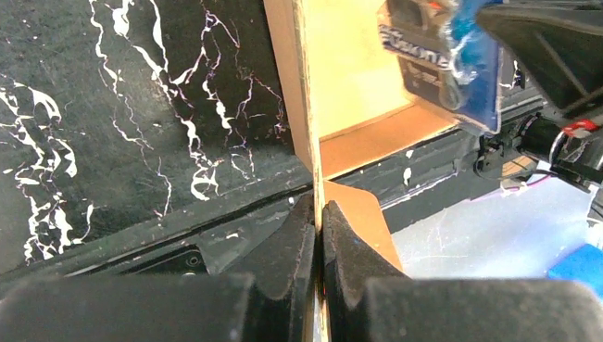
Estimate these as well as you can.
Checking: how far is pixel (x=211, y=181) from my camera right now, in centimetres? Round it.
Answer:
Roughly 42 cm.
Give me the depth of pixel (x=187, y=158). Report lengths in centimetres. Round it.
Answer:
Roughly 40 cm.
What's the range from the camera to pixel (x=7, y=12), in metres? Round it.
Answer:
Roughly 0.30 m.
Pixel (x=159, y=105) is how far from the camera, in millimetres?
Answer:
Roughly 365 mm.
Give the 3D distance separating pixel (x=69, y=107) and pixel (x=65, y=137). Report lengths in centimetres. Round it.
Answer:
Roughly 3 cm.
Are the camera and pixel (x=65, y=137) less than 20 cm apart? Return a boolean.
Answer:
False
